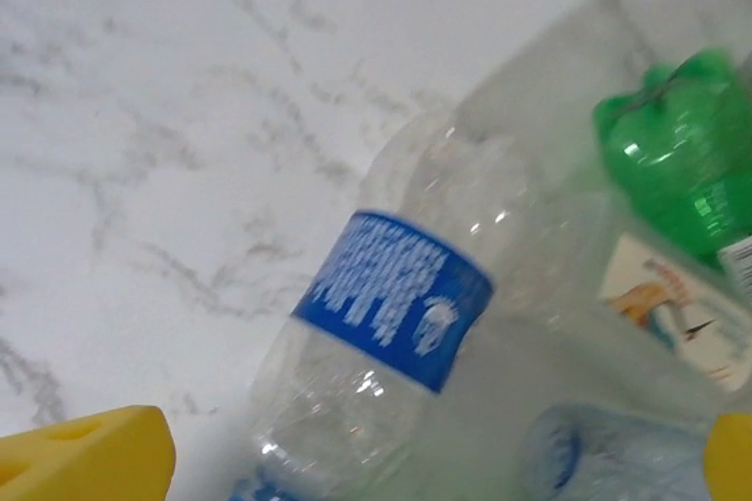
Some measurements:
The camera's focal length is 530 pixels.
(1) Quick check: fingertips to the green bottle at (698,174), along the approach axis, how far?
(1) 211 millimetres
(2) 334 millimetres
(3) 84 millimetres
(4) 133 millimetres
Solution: 4
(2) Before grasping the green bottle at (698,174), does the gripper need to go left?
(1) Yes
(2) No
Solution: 2
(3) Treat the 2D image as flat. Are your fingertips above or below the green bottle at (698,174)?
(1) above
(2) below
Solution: 2
